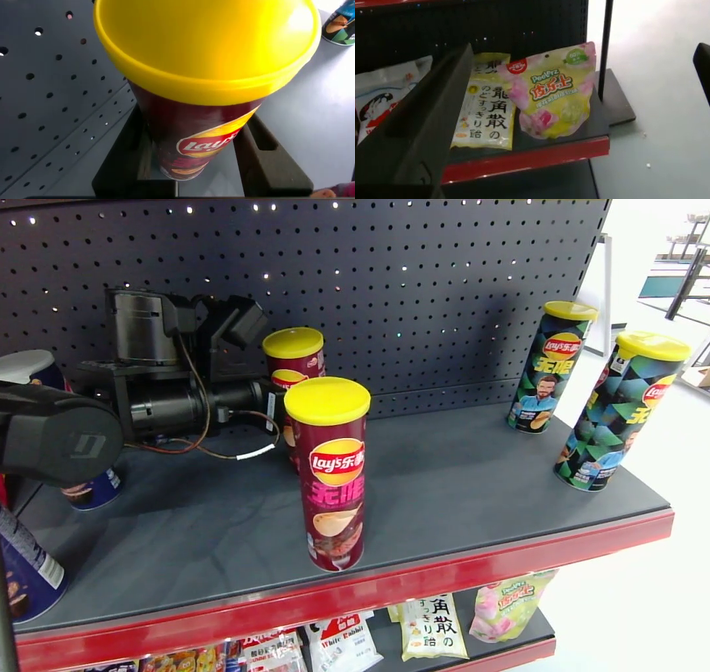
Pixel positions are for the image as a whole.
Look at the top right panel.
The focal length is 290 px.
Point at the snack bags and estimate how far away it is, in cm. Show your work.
Location: (553, 95)
Opposite edges: (515, 105), (594, 84)
Span in pixels = √((594 − 515)² + (105 − 84)²) = 82 px
Actual span ≈ 15.5 cm
Distance from the camera = focal length × actual span / span in pixels = 290 × 15.5 / 82 = 54.8 cm
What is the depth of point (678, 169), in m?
1.01
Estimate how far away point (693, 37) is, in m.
1.45
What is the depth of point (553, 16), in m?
0.72
